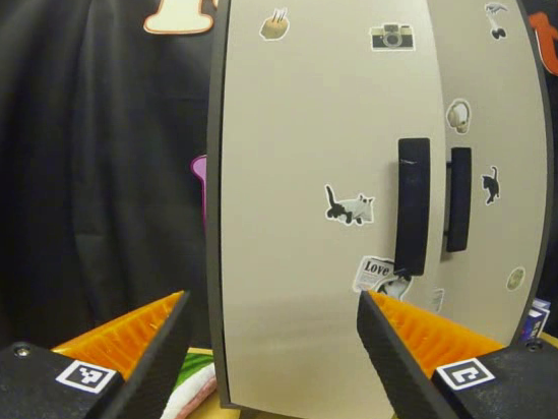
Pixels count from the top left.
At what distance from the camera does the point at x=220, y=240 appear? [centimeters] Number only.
36.6
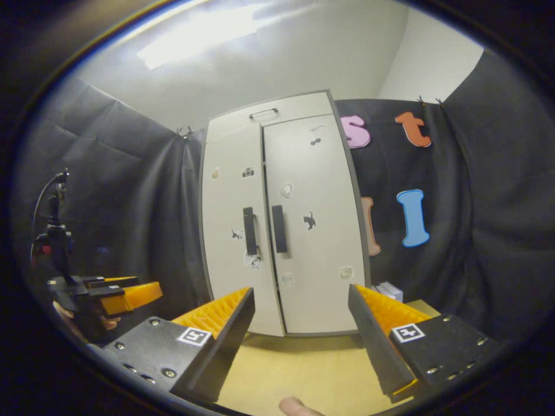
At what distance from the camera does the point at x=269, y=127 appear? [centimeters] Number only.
62.0
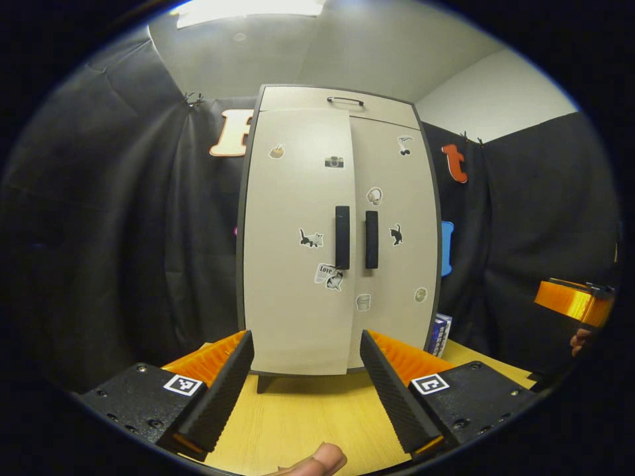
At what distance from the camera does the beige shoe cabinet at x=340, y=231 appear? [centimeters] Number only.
40.3
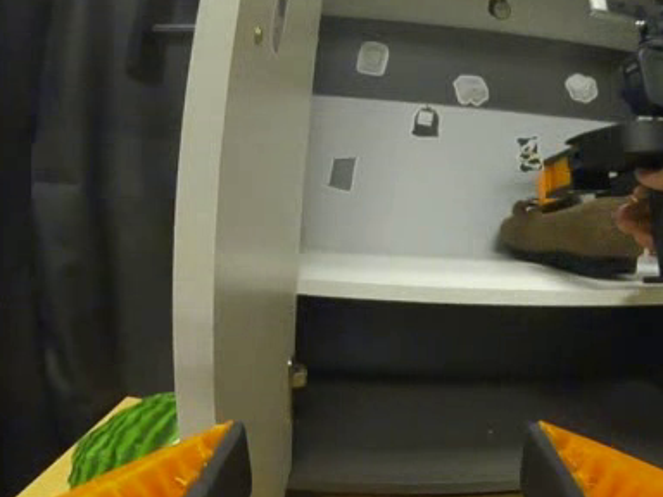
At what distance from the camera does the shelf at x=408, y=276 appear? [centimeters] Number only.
46.5
